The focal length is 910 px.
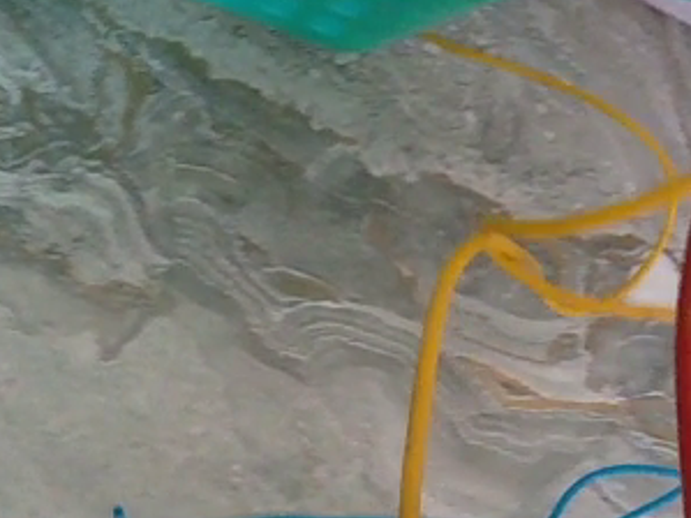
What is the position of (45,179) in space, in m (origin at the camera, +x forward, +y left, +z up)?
(0.181, 0.058, 0.015)

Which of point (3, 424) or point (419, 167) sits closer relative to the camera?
point (3, 424)

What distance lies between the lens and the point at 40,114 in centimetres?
18.4

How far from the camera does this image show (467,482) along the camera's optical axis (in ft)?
0.639

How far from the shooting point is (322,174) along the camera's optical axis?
0.202 m

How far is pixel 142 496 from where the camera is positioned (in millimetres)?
172

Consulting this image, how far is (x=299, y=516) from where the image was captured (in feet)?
0.593

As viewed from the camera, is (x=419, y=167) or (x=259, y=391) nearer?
(x=259, y=391)

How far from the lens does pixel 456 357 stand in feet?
0.661

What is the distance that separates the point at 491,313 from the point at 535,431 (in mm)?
29

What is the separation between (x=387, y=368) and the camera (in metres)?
0.195

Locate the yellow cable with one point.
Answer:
[417, 456]

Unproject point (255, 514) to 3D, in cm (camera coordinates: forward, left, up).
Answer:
(17.8, 1.8, -5.1)

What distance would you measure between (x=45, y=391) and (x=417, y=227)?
0.284 feet

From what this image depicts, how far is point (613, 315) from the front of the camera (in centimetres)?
21.9

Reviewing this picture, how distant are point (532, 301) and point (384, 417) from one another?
0.047 m

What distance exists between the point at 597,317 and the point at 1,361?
0.437 ft

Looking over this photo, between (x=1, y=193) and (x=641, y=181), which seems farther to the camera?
(x=641, y=181)
